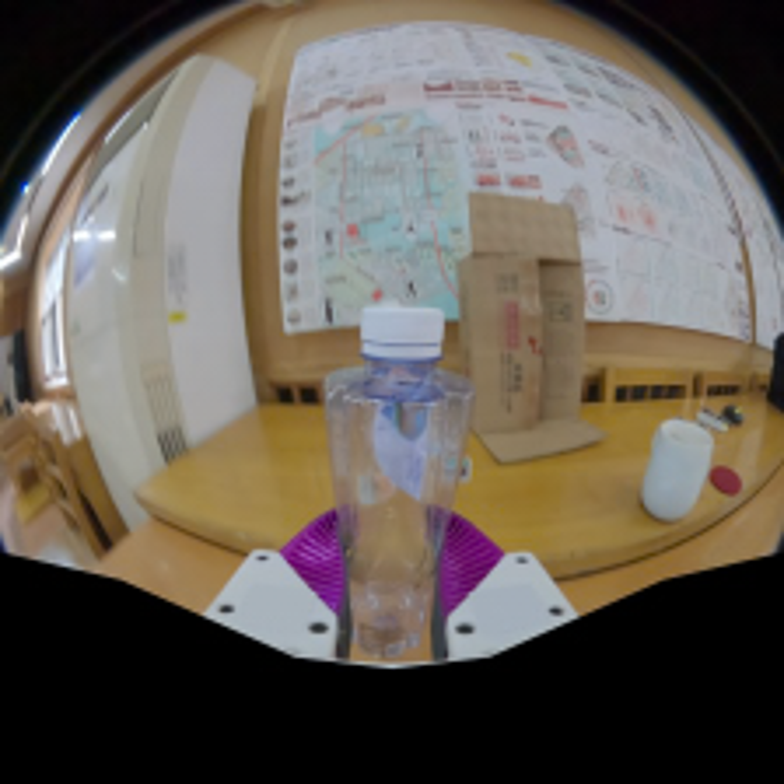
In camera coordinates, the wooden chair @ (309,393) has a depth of 825 mm.
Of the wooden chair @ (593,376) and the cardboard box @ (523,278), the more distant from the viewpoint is the wooden chair.
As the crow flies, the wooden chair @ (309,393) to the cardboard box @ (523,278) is 618 mm.
